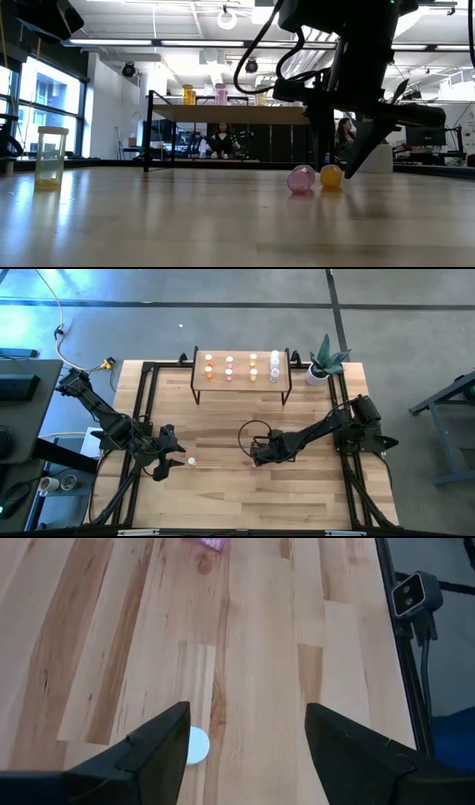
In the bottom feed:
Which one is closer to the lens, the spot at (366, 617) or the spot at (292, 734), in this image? The spot at (292, 734)
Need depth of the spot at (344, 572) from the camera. Roughly 39 cm
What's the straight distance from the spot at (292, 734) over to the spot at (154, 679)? Roughly 15 cm
